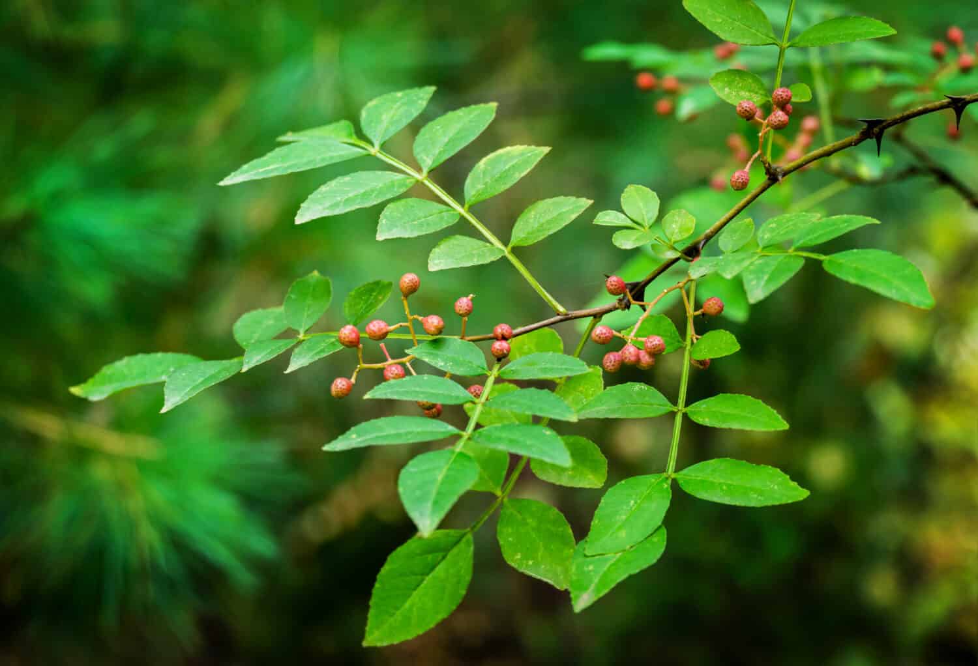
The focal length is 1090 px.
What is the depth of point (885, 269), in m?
0.209
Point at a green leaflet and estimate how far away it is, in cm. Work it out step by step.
Position in the image: (295, 158)
Endpoints: (218, 184), (365, 150)
Size in the image = √((365 − 218)² + (184 − 150)²) = 151 px
Actual size ≈ 3.4 cm
Distance from the camera = focal length × actual size ÷ size in the image = 1090 × 3.4 ÷ 151 = 24.5 cm
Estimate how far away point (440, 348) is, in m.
0.227
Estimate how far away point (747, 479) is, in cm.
21.7
